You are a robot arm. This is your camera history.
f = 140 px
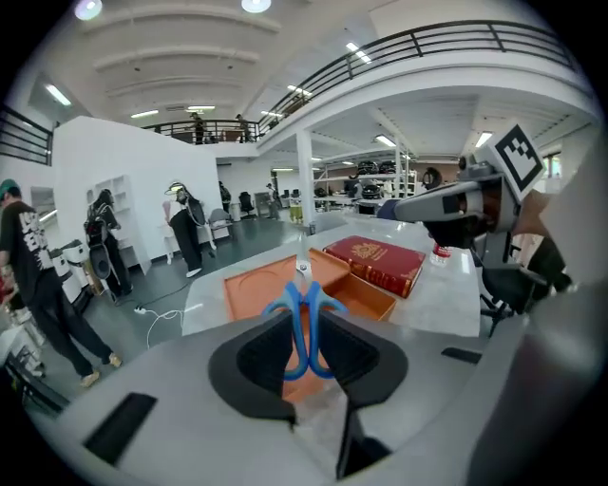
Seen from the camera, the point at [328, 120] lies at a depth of seven feet.
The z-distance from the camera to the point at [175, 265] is seven feet.
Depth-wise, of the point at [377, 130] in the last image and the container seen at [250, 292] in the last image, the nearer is the container seen at [250, 292] in the last image.
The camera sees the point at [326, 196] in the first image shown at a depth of eleven feet.
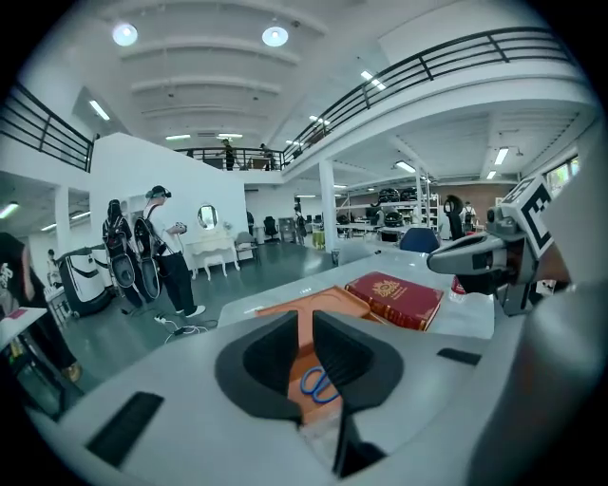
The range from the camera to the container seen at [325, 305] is one foot.
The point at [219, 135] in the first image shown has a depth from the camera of twelve feet.
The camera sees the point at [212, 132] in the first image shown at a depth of eleven feet.
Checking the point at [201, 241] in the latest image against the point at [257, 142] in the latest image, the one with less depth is the point at [201, 241] in the latest image.
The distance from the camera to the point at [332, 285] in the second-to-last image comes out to one foot.
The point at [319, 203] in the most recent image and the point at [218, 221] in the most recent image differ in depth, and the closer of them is the point at [218, 221] in the most recent image.
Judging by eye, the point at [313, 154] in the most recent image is eleven feet from the camera.
